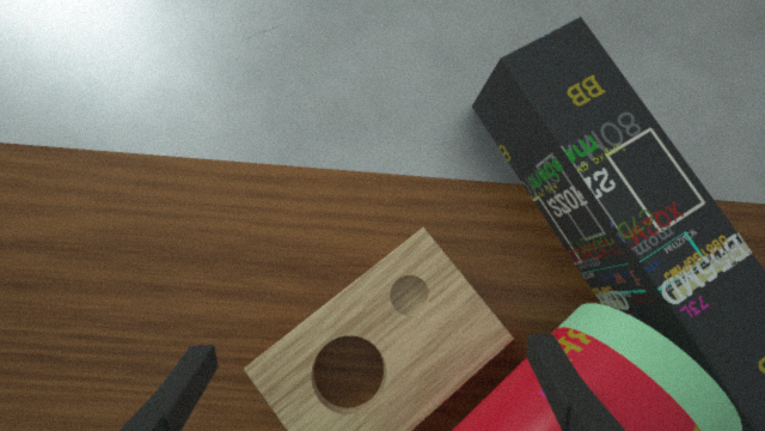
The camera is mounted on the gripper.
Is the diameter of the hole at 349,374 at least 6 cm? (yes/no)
No

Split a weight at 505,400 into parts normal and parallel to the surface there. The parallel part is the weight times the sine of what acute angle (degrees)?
77

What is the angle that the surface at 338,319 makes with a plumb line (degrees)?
90

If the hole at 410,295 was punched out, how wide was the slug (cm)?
2

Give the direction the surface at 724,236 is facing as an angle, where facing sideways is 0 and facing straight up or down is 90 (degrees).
90

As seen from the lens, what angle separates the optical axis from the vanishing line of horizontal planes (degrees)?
77

